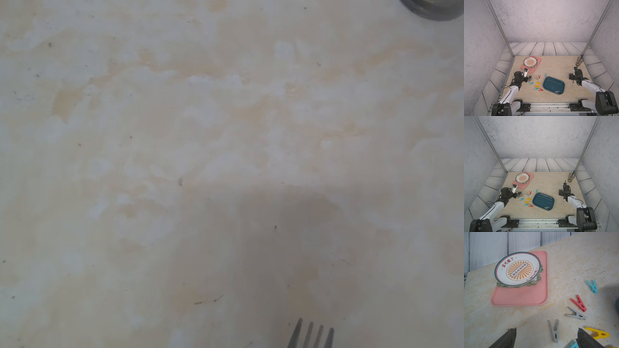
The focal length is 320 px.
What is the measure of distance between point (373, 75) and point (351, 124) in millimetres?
37

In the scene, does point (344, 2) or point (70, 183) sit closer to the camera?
point (70, 183)

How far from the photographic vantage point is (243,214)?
0.17m

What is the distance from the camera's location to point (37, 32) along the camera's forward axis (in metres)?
0.22

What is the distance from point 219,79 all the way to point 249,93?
21 millimetres

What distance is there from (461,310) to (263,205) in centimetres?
11.8

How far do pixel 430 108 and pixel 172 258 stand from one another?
0.18 metres

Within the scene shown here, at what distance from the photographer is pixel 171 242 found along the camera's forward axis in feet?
0.56

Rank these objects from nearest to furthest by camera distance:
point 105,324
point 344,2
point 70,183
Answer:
point 105,324, point 70,183, point 344,2

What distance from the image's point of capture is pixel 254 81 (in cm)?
20.2

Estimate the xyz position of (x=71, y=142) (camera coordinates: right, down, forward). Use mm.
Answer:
(-89, -15, 194)

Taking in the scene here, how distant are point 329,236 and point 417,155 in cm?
7.3

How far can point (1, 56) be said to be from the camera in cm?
21.5

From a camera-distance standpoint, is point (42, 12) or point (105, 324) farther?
point (42, 12)

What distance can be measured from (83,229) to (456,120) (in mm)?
225

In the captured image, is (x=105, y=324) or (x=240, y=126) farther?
(x=240, y=126)

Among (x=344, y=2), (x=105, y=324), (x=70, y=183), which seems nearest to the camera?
(x=105, y=324)

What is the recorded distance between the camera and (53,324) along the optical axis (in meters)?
0.16

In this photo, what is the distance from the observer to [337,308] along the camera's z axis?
6.06 inches

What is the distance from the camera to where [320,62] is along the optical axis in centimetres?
20.5

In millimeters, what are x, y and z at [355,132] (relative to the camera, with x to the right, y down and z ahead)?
(76, -22, 187)

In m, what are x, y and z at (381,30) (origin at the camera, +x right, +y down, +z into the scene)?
(0.101, -0.089, 0.211)

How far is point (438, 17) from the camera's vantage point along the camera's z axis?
8.25 inches
